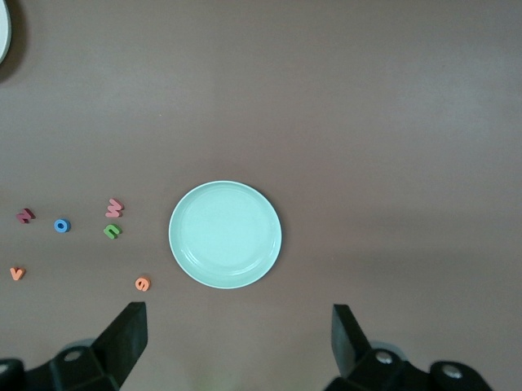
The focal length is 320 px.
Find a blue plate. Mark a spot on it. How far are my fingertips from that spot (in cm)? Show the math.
Where the fingertips would meet: at (242, 311), depth ≈ 16.4 cm
Blue plate: at (225, 226), depth ≈ 57.2 cm
Forward = object depth − fingertip depth = 57.2 − 16.4 = 40.8 cm
Right of the fingertips ≈ -5.7 cm
Down from the fingertips ≈ -0.7 cm
Distance = √(forward² + right² + down²) = √(40.8² + (-5.7)² + (-0.7)²) = 41.2 cm
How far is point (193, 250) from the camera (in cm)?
58.1
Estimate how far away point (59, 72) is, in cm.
53.9
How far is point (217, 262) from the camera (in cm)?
58.6
